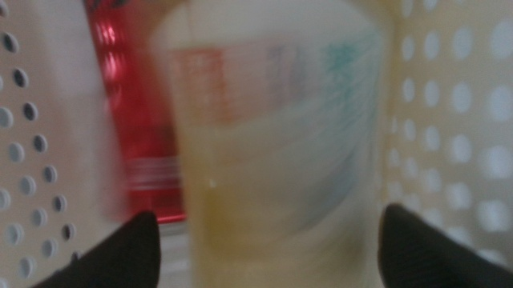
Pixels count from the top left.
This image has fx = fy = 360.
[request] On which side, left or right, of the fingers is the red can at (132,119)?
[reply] left
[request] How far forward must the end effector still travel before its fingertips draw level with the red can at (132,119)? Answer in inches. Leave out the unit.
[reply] 3.4
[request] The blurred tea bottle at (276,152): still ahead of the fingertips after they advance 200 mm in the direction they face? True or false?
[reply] False.
